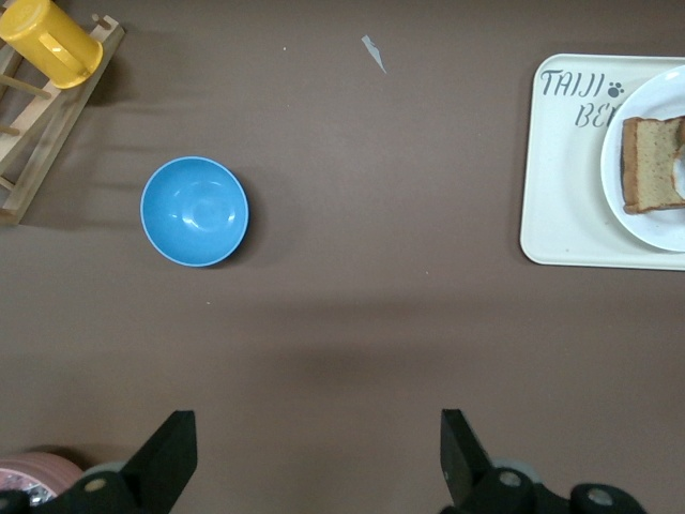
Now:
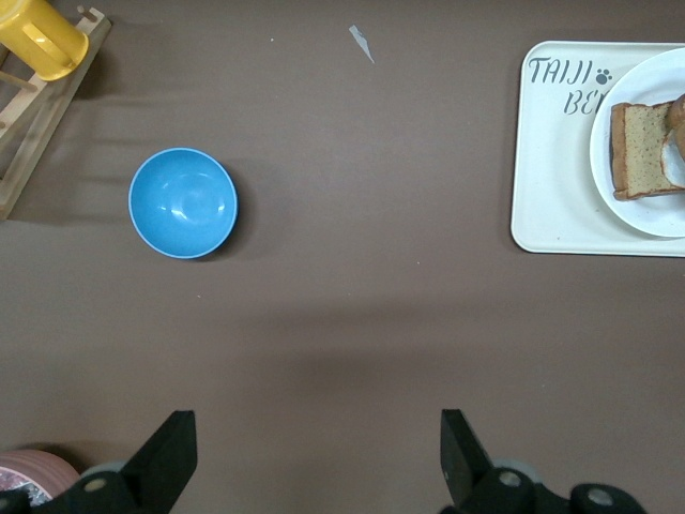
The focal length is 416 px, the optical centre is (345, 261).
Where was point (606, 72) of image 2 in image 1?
[618, 85]
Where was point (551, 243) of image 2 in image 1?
[560, 255]
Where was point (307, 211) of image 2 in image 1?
[317, 220]
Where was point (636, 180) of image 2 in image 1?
[646, 194]
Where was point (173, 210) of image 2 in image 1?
[184, 218]
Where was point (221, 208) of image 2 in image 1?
[231, 216]
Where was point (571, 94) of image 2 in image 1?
[582, 107]
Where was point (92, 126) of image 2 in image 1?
[104, 133]
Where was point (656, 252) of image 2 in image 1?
[665, 265]
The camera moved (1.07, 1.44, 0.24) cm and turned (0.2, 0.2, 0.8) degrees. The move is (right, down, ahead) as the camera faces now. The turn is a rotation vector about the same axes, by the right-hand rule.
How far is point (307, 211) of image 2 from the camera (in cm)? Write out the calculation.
Same point in image 1: (317, 220)
Lens distortion: small
Without the rotation = (317, 220) rotated by (-0.2, -0.2, -0.8) degrees = (315, 222)
Shift in y = 222 - 211 = 11 px
Pixels from centre = 222 - 261 = -39 px
Depth = (focal length * move down - pixels from centre * move ahead) / shift = (416 * 1.44 - (-39) * 0.24) / 11 = (599.04 - (-9.36)) / 11 = 608.4 / 11 = 55.3 cm
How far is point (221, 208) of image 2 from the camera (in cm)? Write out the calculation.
Same point in image 1: (231, 216)
Lens distortion: small
Without the rotation = (231, 216) rotated by (-0.2, -0.2, -0.8) degrees = (229, 219)
Shift in y = 219 - 208 = 11 px
Pixels from centre = 219 - 261 = -42 px
Depth = (focal length * move down - pixels from centre * move ahead) / shift = (416 * 1.44 - (-42) * 0.24) / 11 = (599.04 - (-10.08)) / 11 = 609.12 / 11 = 55.4 cm
